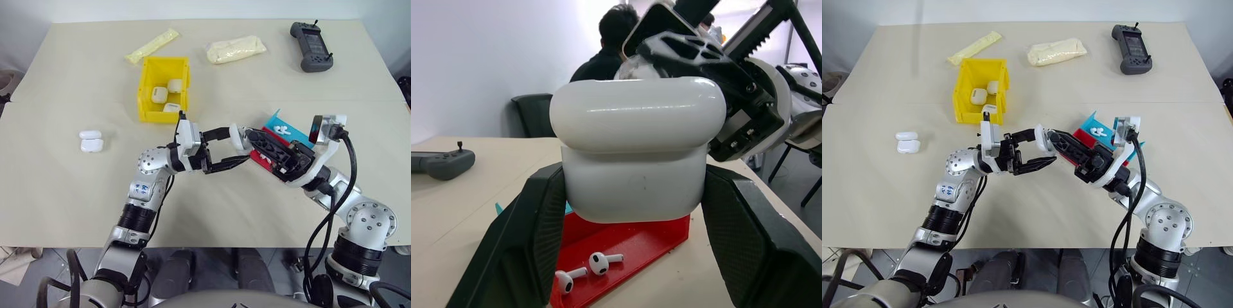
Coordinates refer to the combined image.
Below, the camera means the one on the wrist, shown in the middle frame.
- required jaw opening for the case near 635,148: 5.0 cm
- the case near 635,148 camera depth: 7.8 cm
